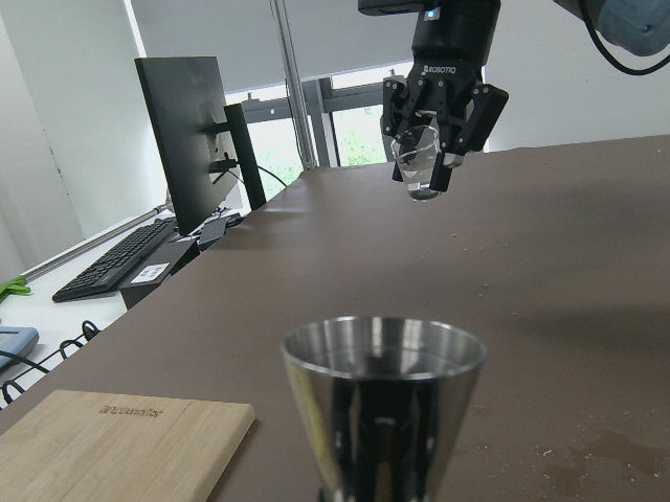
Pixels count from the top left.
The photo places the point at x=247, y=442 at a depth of 426 mm.
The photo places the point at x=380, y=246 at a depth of 795 mm.
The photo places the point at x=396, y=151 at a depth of 528 mm.
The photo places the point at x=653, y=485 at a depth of 322 mm.
